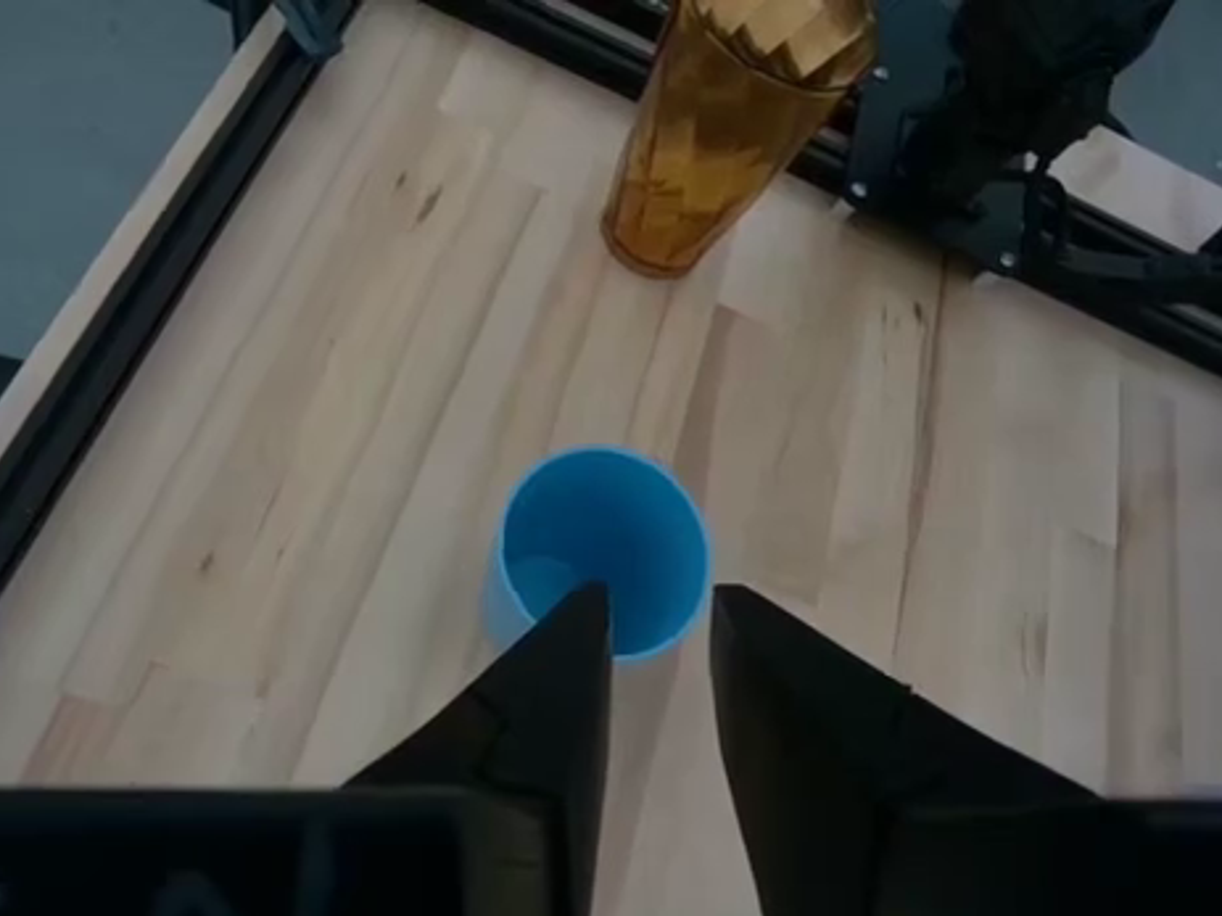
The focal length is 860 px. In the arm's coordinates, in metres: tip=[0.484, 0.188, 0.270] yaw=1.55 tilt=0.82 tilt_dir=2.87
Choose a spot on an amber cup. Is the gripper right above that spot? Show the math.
Amber cup: pixel (761, 62)
Where the gripper would land: (451, 807)
Error right in the picture ≈ 0.088 m
Error up in the picture ≈ 0.274 m
Picture right, in the arm's axes = (cos(yaw), sin(yaw)) = (cos(1.55), sin(1.55)) = (0.021, 1.000)
Picture up, in the arm's axes = (-sin(yaw), cos(yaw)) = (-1.000, 0.021)
Move = error right * picture right + error up * picture up = 0.088 * (0.021, 1.000) + 0.274 * (-1.000, 0.021) = (-0.272, 0.094) m
New position = tip + move = (0.484, 0.188) + (-0.272, 0.094) = (0.212, 0.282) m
Length of the move = sqrt((-0.272)^2 + 0.094^2) = 0.288 m
Lined up (within 0.02 m)? 0.288 >= 0.02, so no
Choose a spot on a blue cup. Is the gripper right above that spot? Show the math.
Blue cup: pixel (603, 523)
Where the gripper would land: (451, 807)
Error right in the picture ≈ 0.050 m
Error up in the picture ≈ 0.108 m
Picture right, in the arm's axes = (cos(yaw), sin(yaw)) = (cos(1.55), sin(1.55)) = (0.021, 1.000)
Picture up, in the arm's axes = (-sin(yaw), cos(yaw)) = (-1.000, 0.021)
Move = error right * picture right + error up * picture up = 0.050 * (0.021, 1.000) + 0.108 * (-1.000, 0.021) = (-0.107, 0.052) m
New position = tip + move = (0.484, 0.188) + (-0.107, 0.052) = (0.377, 0.240) m
Length of the move = sqrt((-0.107)^2 + 0.052^2) = 0.119 m
Lined up (within 0.02 m)? 0.119 >= 0.02, so no
